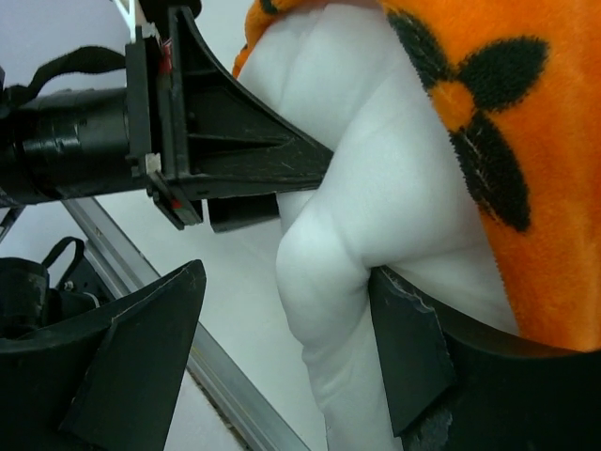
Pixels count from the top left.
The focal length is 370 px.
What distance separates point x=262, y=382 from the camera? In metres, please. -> 0.323
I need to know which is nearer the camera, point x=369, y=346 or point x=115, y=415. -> point x=115, y=415
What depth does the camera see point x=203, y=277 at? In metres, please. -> 0.150
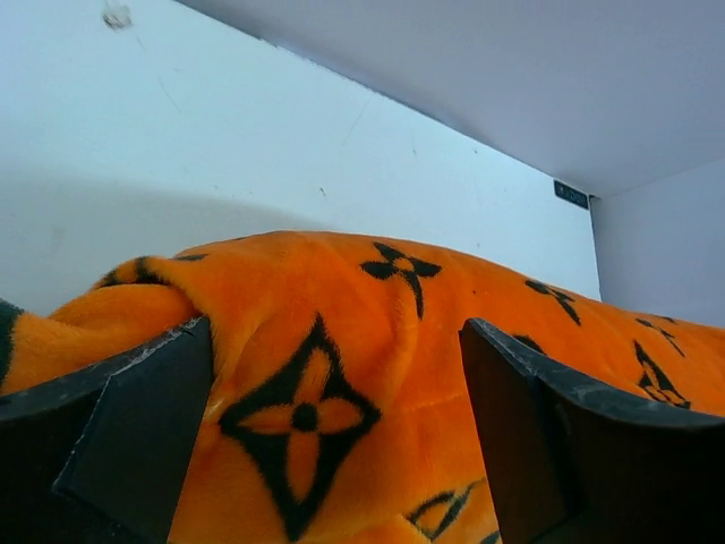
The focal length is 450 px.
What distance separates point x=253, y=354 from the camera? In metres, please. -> 0.156
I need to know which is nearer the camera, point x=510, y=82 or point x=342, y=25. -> point x=342, y=25
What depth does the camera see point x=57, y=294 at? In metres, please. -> 0.359
